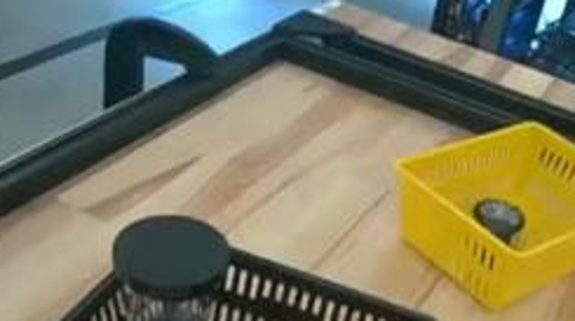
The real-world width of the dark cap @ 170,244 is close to 0.044m.
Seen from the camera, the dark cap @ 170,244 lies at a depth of 0.309m.
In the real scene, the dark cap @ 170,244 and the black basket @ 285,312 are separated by 0.098m, point to point.
